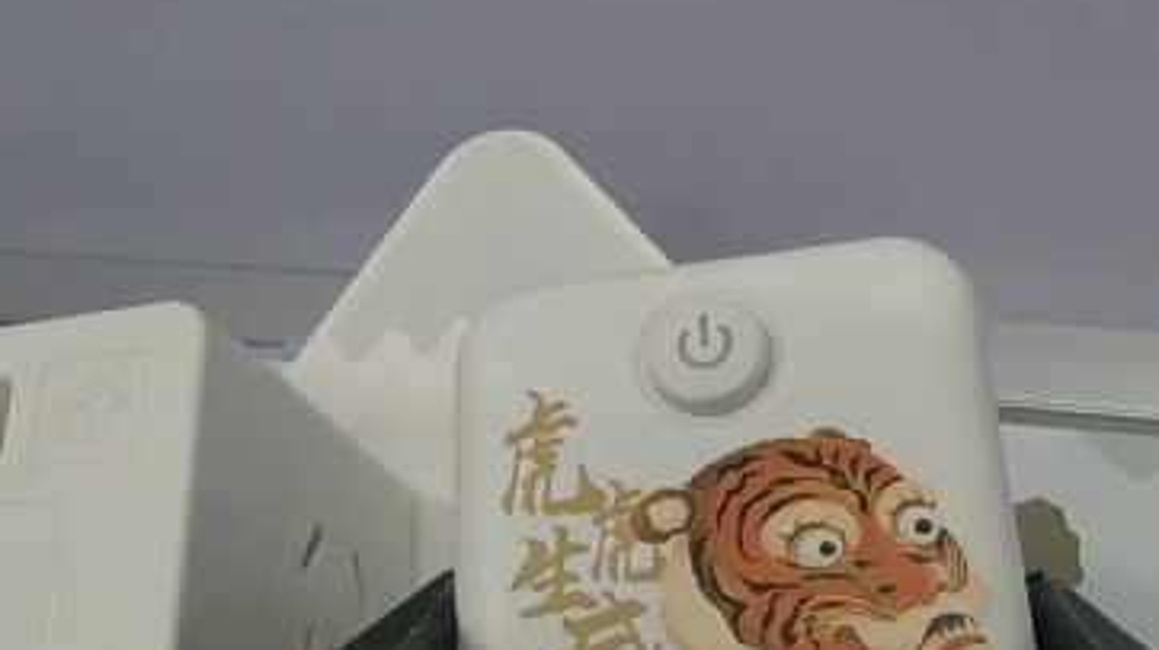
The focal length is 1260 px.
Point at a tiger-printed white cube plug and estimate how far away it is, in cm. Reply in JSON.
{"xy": [737, 552], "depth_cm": 12.1}
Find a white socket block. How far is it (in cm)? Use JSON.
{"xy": [20, 552], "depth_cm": 13.4}
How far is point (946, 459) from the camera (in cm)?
12.3
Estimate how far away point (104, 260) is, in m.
0.296
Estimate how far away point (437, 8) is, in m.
0.205
